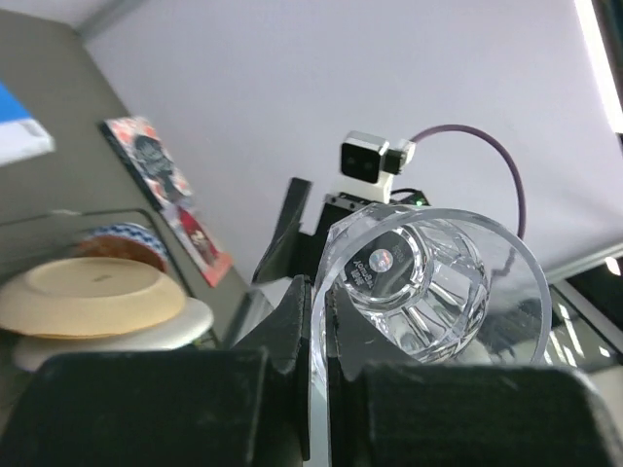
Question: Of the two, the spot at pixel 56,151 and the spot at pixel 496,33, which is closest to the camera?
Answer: the spot at pixel 56,151

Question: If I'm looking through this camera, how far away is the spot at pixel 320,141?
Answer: 88.0 cm

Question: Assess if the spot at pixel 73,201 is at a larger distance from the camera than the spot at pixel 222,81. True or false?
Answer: false

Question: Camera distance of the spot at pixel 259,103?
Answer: 85.6 cm

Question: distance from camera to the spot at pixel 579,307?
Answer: 284.9 cm

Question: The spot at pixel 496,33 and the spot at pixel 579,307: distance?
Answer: 280.6 cm

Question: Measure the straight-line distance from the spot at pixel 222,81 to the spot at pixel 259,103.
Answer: 9.4 cm

